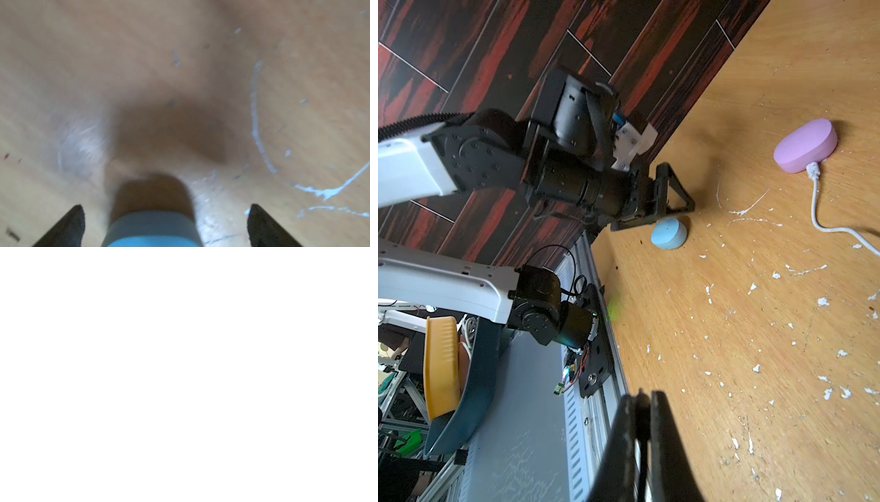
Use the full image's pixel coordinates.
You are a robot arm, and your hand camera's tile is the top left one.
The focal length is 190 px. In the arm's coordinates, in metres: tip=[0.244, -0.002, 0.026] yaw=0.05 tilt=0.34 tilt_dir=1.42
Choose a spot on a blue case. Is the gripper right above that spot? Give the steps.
Blue case: at (150, 245)
Spot straight below the gripper: (159, 189)
Error right in the image ≈ -0.007 m
Error up in the image ≈ -0.014 m
Image right, in the arm's axes = (cos(yaw), sin(yaw)) = (cos(0.05), sin(0.05)) = (0.999, 0.050)
Image up, in the arm's axes = (-sin(yaw), cos(yaw)) = (-0.050, 0.999)
Move = error right · image right + error up · image up = -0.007 · (0.999, 0.050) + (-0.014) · (-0.050, 0.999) = (-0.006, -0.014) m
New position = tip + move = (0.244, -0.002) + (-0.006, -0.014) = (0.238, -0.016) m
Length of the move = √((-0.006)² + (-0.014)²) = 0.015 m
Lined up (within 0.02 m)? 0.015 < 0.02, so yes
